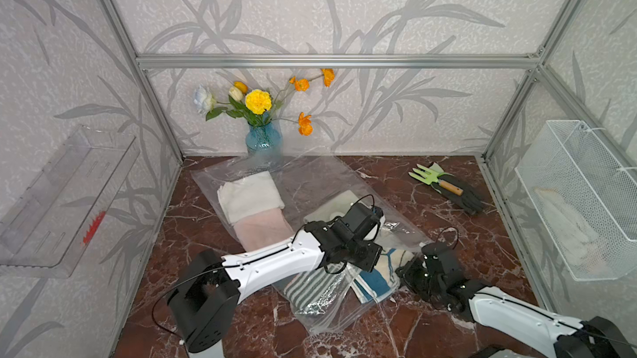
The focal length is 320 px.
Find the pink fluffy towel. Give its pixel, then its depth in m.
(264, 228), 1.006 m
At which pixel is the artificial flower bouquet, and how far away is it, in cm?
(256, 107), 92.2 cm
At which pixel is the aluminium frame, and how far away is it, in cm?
(539, 67), 95.6 cm
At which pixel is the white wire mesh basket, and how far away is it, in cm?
(611, 231), 61.0 cm
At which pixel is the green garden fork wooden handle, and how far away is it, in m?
(444, 185), 1.119 m
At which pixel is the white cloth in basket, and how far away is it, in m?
(583, 247), 0.739 m
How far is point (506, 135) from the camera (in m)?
1.152
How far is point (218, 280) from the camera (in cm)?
49.8
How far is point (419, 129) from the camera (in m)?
1.191
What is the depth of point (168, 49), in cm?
94.9
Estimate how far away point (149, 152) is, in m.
1.079
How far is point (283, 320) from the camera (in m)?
0.851
